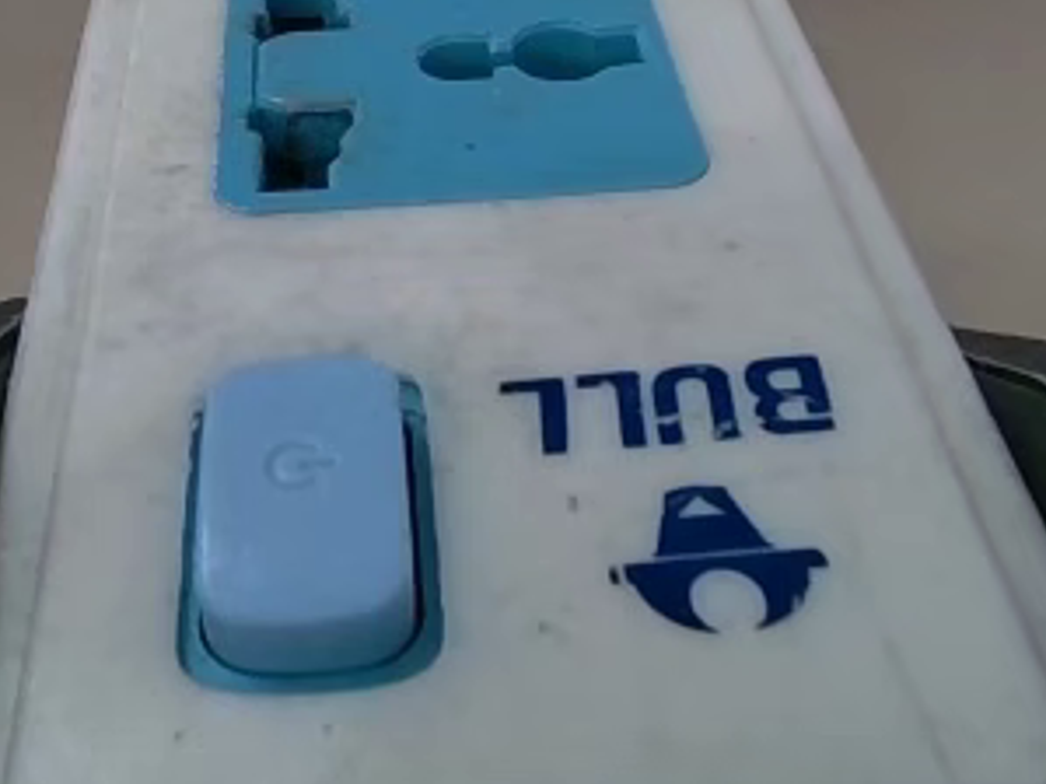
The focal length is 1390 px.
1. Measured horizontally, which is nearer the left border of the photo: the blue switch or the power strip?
The blue switch
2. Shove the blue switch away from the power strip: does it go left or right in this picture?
Left
